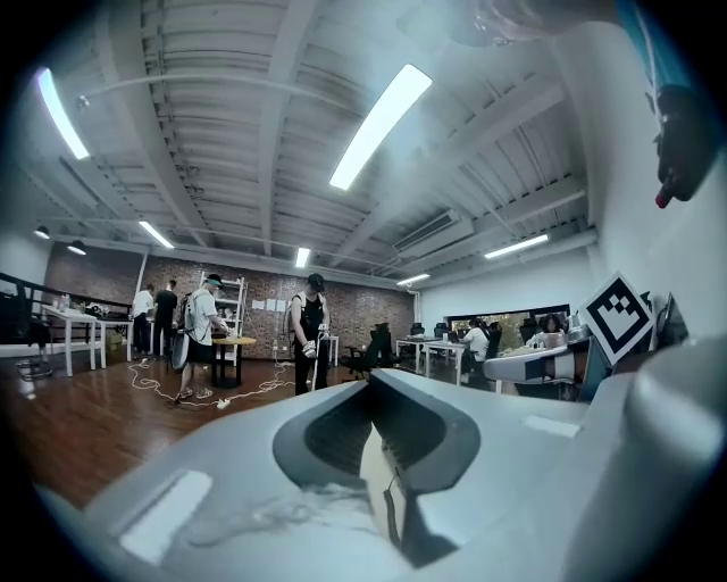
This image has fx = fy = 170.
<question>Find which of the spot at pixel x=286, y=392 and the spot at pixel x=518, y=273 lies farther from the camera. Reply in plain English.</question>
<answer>That's the spot at pixel x=518, y=273.</answer>
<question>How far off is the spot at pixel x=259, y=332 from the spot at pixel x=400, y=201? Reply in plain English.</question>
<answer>Best guess: 4.27m.</answer>
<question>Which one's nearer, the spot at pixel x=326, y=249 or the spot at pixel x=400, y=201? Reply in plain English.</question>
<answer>It looks like the spot at pixel x=400, y=201 is nearer.</answer>
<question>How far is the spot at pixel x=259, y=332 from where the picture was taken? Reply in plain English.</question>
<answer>I'd estimate 3.83m.</answer>
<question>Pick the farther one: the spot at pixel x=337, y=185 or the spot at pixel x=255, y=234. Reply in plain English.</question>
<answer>That would be the spot at pixel x=255, y=234.</answer>
